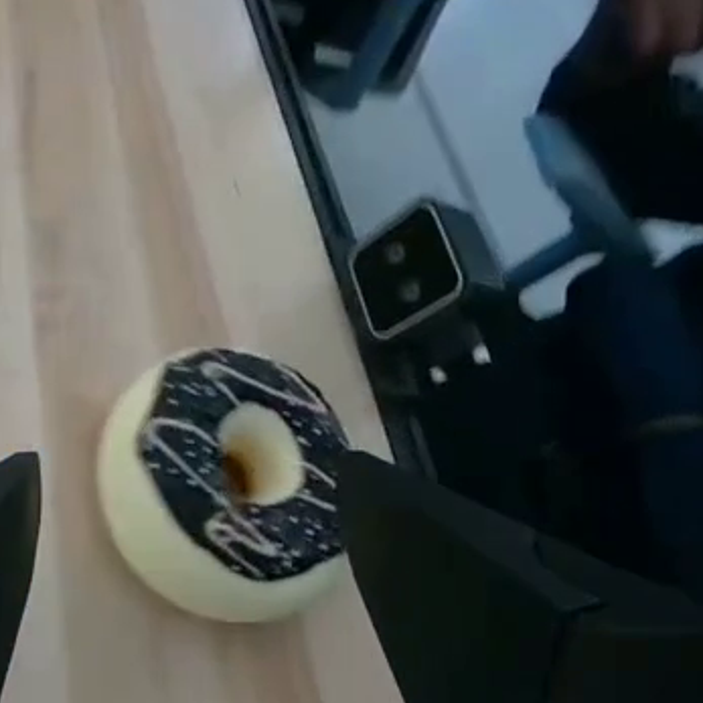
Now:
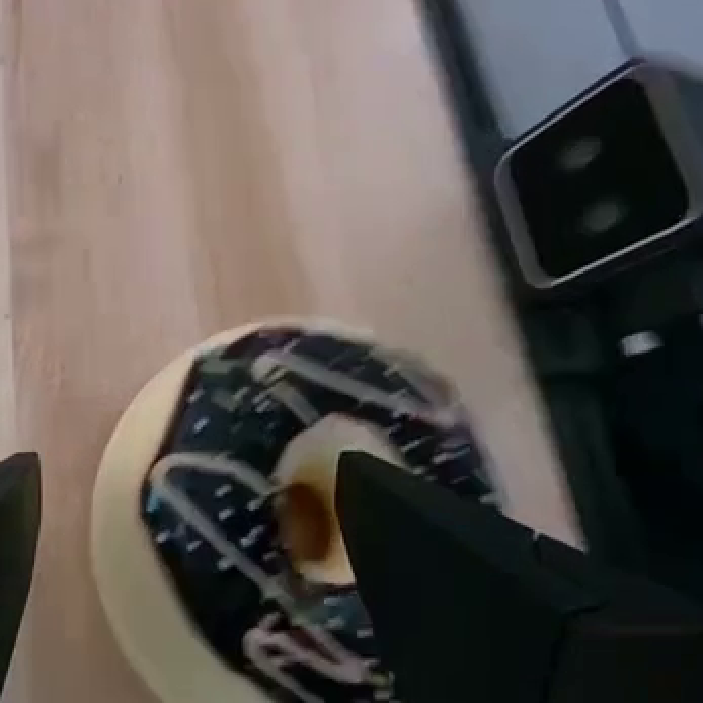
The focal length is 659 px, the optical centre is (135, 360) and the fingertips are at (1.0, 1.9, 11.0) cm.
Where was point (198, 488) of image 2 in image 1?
[174, 438]
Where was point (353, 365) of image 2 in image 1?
[261, 373]
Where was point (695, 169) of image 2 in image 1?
[462, 262]
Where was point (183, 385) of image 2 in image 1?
[162, 377]
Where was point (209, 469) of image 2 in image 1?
[181, 427]
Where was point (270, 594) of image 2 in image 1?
[219, 500]
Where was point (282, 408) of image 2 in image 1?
[223, 394]
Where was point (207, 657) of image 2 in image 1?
[182, 537]
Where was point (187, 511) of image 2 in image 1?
[168, 451]
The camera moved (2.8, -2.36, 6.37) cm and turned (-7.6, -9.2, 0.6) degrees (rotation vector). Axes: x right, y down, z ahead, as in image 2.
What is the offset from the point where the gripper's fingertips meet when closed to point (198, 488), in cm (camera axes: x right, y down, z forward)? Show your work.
Same point in image 1: (174, 438)
Lens distortion: small
With the camera's turn undone = (174, 438) rotated by (7.6, 9.2, -0.6) degrees = (282, 350)
Parallax in y = 350 - 488 = -138 px
Pixels from centre = 350 - 360 = -10 px
Depth = (focal length · move down - pixels from centre · move ahead) / parallax = (659 · (-2.36) - (-10) · 6.37) / (-138) = (-1555.24 - (-63.7)) / (-138) = -1491.54 / (-138) = 10.8 cm
Right of the camera = (x - centre x) · depth / focal length = (198 - 135) · 10.8 / 659 = 1.0 cm
Down from the camera = (y - centre y) · depth / focal length = (488 - 360) · 10.8 / 659 = 2.1 cm
Offset = (right, down, depth) - fingertips = (1.0, 2.1, 10.8) - (1.0, 1.9, 11.0) = (0.0, 0.2, -0.2) cm
Between the fingers? yes
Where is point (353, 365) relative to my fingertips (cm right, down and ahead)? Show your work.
Same point in image 1: (261, 373)
Lens distortion: small
With the camera's turn undone = (261, 373) rotated by (7.6, 9.2, -0.6) degrees = (376, 282)
Parallax in y = 282 - 365 = -83 px
Pixels from centre = 282 - 360 = -78 px
Depth = (focal length · move down - pixels from centre · move ahead) / parallax = (659 · (-2.36) - (-78) · 6.37) / (-83) = (-1555.24 - (-496.86)) / (-83) = -1058.38 / (-83) = 12.8 cm
Right of the camera = (x - centre x) · depth / focal length = (353 - 135) · 12.8 / 659 = 4.2 cm
Down from the camera = (y - centre y) · depth / focal length = (365 - 360) · 12.8 / 659 = 0.1 cm
Offset = (right, down, depth) - fingertips = (4.2, 0.1, 12.8) - (1.0, 1.9, 11.0) = (3.2, -1.8, 1.8) cm
Between the fingers? no
